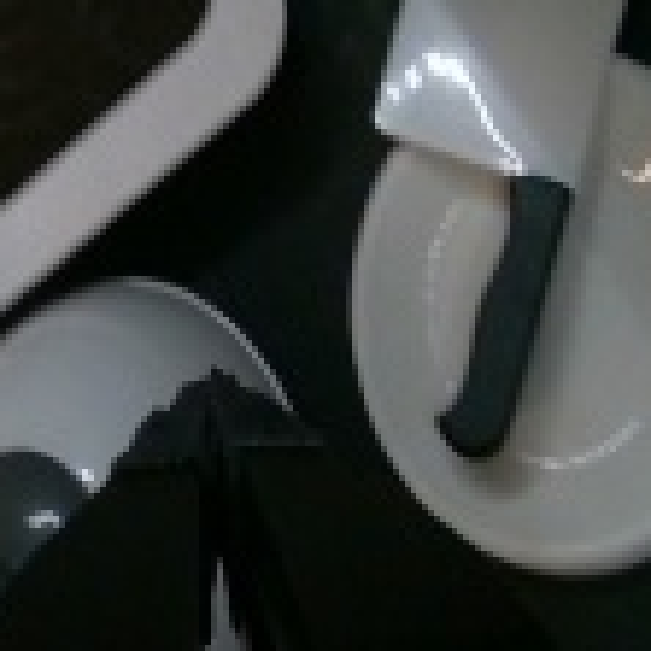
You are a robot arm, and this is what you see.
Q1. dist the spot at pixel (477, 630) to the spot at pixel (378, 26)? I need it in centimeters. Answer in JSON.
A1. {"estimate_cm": 21.2}

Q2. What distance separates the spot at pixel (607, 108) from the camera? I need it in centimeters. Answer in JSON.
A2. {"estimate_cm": 25.1}

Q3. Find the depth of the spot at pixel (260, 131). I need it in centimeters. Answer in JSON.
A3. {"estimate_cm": 28.6}

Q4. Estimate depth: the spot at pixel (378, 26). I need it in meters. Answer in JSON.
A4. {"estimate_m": 0.276}

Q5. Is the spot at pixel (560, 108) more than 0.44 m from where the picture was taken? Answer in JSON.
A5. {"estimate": false}

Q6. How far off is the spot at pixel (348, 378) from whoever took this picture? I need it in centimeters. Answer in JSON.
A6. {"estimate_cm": 27.4}

